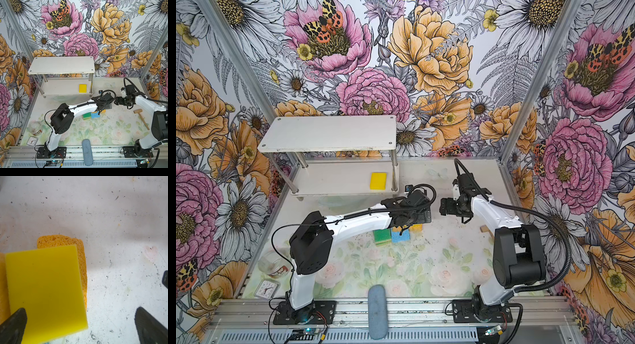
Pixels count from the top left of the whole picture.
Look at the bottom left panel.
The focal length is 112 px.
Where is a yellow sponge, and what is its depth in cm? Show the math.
Location: (47, 289)
Edges: (9, 303), (82, 290)
Span in pixels = sqrt((82 - 9)^2 + (303 - 290)^2) = 74 px
Physical span ≈ 7.0 cm
Depth = focal length * physical span / span in pixels = 112 * 7.0 / 74 = 10.6 cm
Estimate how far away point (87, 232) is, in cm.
19.6
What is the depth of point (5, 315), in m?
0.10
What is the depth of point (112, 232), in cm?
20.9
